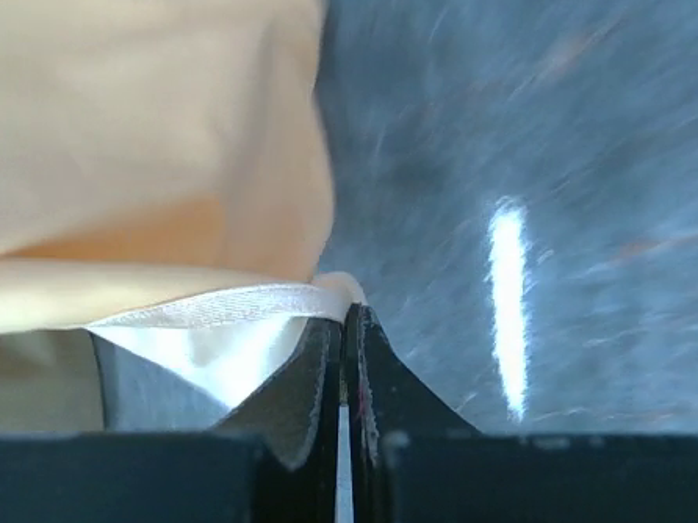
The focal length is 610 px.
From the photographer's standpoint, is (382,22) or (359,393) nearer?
(359,393)

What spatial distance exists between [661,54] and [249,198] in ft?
0.67

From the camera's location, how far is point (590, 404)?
0.32m

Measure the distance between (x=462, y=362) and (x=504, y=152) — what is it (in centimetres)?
11.1

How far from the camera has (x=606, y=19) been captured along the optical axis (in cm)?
27.9

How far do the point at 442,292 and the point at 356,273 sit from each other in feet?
0.15

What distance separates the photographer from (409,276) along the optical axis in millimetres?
319

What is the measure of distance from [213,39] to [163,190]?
0.08 meters

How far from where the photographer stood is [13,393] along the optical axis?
307 mm

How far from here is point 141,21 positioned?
11.39 inches

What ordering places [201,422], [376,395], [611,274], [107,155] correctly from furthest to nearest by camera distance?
1. [201,422]
2. [611,274]
3. [107,155]
4. [376,395]

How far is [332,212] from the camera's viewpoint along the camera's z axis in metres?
0.32

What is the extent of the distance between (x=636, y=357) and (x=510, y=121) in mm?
135

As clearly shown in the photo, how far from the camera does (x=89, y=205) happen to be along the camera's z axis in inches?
10.45

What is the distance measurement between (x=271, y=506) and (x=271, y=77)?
0.905 feet

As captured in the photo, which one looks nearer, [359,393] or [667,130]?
[359,393]

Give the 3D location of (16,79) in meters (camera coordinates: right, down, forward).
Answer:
(-0.156, -0.085, 0.282)

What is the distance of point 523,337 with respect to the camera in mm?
316

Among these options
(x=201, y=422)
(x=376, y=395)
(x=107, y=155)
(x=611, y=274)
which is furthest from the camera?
(x=201, y=422)

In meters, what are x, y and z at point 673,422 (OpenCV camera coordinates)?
(0.165, 0.082, 0.312)

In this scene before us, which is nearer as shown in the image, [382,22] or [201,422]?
[382,22]

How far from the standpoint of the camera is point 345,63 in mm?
303

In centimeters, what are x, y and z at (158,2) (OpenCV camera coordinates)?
(-9.2, -12.6, 29.0)
